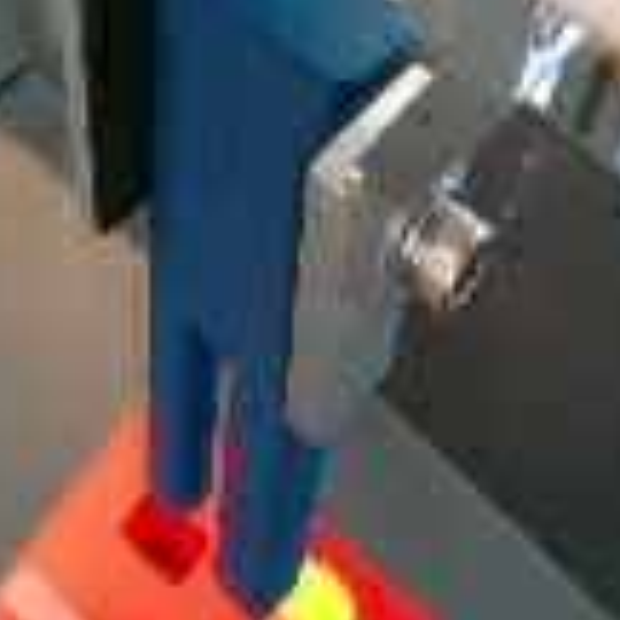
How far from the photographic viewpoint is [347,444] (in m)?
0.50

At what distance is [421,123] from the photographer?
11.1 cm

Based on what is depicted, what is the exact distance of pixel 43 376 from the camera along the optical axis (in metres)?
0.49

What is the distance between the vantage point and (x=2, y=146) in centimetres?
56.6

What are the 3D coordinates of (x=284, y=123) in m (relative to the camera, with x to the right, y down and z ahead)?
(-0.004, -0.019, 0.125)

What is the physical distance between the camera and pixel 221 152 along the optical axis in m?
0.14

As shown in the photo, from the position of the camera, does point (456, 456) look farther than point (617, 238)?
Yes

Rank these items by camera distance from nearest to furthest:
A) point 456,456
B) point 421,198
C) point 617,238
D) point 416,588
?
point 421,198 → point 617,238 → point 416,588 → point 456,456

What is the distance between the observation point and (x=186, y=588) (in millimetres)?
394

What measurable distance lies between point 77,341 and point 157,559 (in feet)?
0.41

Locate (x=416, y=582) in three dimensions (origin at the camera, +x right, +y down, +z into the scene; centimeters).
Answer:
(5.4, 10.6, 46.6)

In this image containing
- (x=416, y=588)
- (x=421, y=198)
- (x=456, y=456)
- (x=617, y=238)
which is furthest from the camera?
(x=456, y=456)

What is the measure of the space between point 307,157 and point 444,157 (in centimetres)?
2.0

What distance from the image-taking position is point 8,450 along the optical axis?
0.47m

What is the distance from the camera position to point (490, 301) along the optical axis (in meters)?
0.46

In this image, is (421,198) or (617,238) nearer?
(421,198)

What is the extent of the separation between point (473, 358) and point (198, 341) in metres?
0.32

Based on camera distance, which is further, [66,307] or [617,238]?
[66,307]

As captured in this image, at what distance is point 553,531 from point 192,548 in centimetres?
19.1

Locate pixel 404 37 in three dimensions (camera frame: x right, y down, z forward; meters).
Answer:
(0.012, -0.026, 0.120)

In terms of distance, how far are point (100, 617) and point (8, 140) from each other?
283 millimetres

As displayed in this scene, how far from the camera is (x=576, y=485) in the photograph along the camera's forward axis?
460 millimetres
